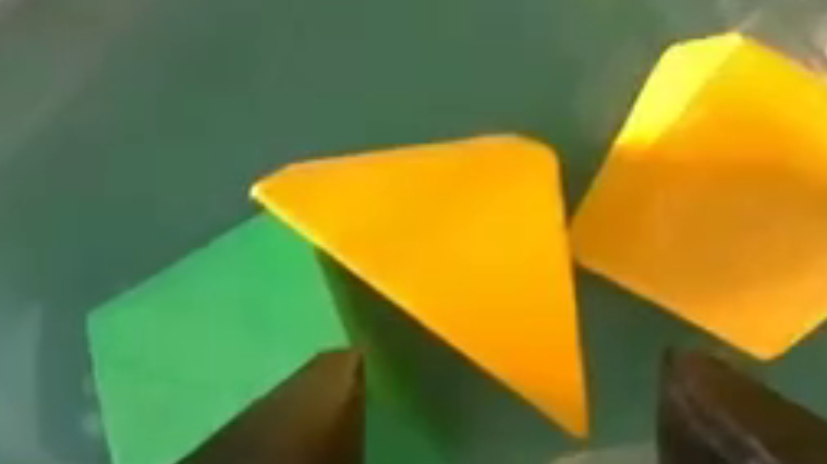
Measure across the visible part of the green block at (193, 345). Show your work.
True size ≈ 3.1 cm
Edges: (100, 411), (317, 259)
Size in pixels = √((317 − 100)² + (411 − 259)²) = 265 px
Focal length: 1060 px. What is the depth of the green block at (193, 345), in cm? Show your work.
Depth = focal length × true size ÷ size in pixels = 1060 × 3.1 ÷ 265 = 12.4 cm
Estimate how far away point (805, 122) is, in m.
0.108
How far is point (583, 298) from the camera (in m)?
0.133
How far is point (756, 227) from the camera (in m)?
0.111
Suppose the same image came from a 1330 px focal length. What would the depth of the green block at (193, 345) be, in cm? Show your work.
Depth = focal length × true size ÷ size in pixels = 1330 × 3.1 ÷ 265 = 15.6 cm
